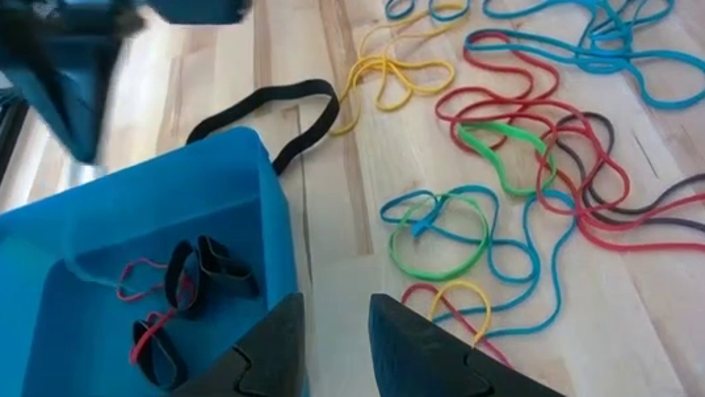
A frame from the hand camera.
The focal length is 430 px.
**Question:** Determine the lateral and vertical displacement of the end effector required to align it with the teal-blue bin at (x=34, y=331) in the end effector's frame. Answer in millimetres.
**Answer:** left by 231 mm / down by 138 mm

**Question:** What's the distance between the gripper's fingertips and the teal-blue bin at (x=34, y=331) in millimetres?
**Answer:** approx 339 mm

